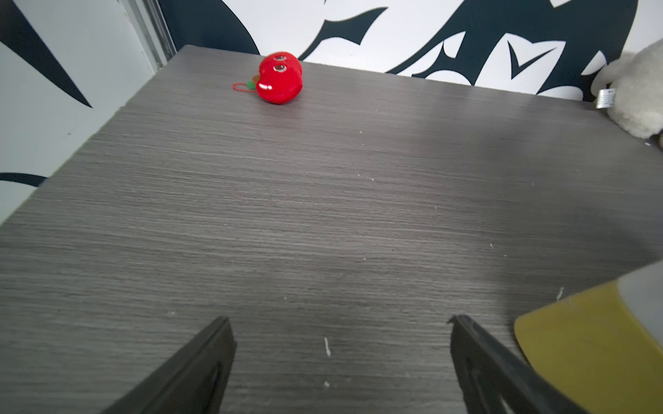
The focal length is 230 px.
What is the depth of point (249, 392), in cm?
12.7
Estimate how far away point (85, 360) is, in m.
0.127
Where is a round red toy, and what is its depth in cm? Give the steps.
Position in the image: (279, 84)
Opposite edges: (270, 102), (290, 53)
Size in pixels = sqrt((290 - 270)^2 + (102 - 53)^2) = 53 px
Real size: about 6.5 cm
Depth = focal length * real size / size in pixels = 230 * 6.5 / 53 = 28.2 cm
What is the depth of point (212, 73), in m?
0.342
